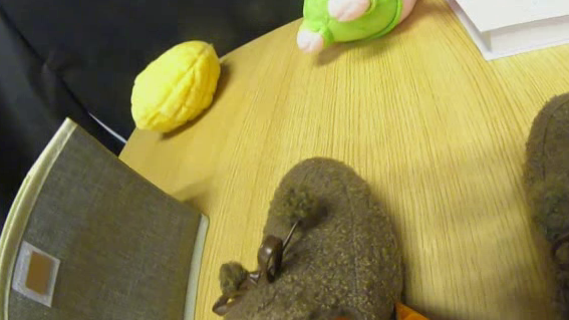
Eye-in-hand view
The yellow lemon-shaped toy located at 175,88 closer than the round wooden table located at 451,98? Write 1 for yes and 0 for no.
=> 0
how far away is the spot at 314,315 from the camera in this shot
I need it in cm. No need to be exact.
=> 12 cm
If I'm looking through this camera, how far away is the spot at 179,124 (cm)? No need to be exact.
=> 51 cm
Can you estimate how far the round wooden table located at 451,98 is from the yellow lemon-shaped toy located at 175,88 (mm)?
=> 384 mm
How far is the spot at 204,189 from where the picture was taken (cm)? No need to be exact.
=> 39 cm
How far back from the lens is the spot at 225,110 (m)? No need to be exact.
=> 0.48 m
